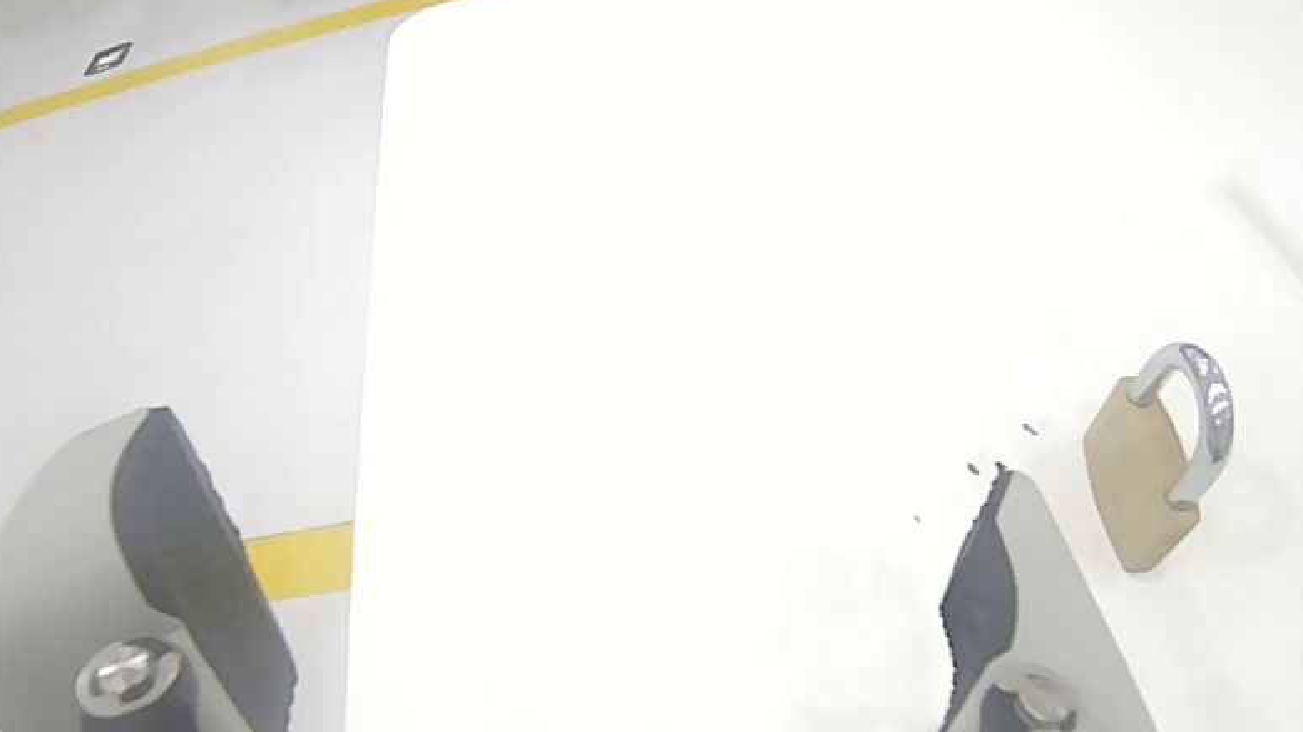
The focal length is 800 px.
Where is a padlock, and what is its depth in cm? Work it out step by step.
Position in the image: (1144, 495)
Endpoints: (1091, 425), (1212, 482)
Span in the image = √((1212 - 1091)² + (482 - 425)²) = 134 px
True span ≈ 3.6 cm
Distance from the camera = focal length × true span / span in the image = 800 × 3.6 / 134 = 21.5 cm
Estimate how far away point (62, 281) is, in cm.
166.4
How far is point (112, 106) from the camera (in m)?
2.06
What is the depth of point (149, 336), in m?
1.49
